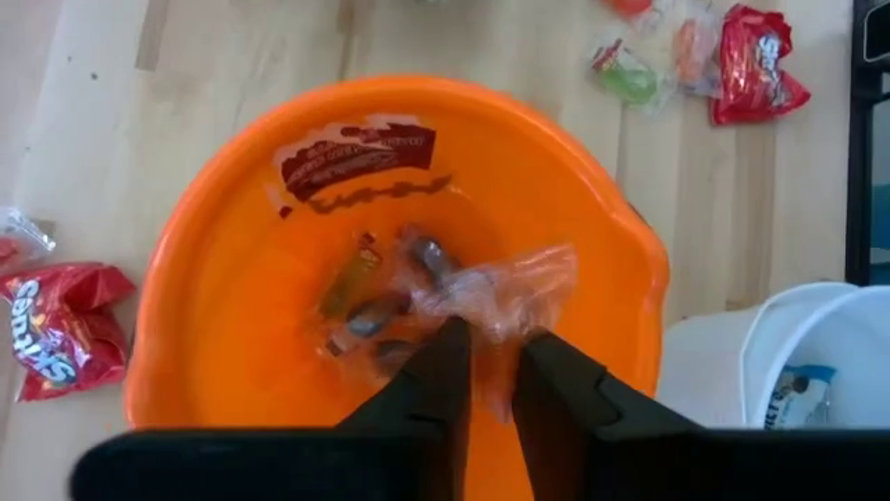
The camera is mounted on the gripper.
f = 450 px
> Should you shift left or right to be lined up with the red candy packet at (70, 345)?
left
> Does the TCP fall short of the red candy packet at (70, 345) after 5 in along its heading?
no
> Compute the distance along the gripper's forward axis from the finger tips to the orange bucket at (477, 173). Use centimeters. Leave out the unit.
9.7
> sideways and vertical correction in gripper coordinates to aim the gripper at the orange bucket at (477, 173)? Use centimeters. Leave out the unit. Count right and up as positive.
[0.2, 2.2]
